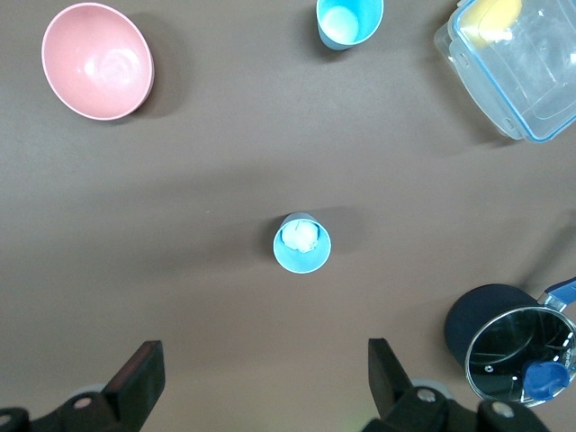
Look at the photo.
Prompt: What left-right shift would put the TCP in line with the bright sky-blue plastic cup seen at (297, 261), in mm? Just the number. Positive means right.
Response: 25

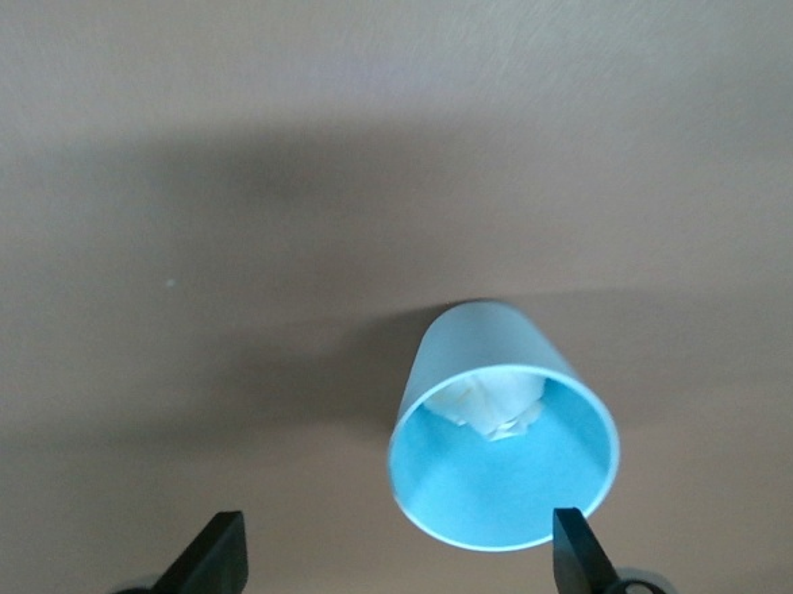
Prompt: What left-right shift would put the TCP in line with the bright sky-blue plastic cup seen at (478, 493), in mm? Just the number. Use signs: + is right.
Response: 29

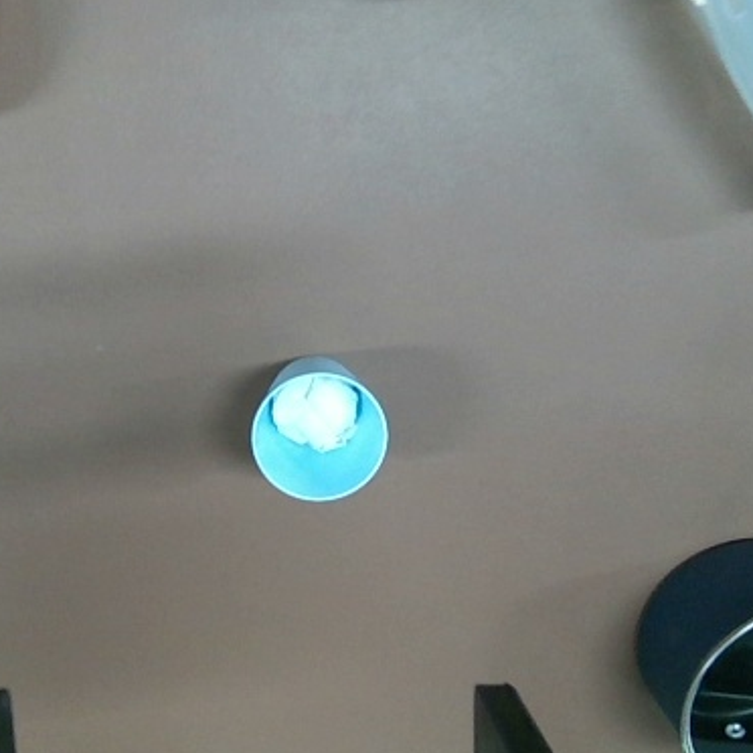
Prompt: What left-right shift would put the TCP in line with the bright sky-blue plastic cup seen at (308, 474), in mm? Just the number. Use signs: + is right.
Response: 20

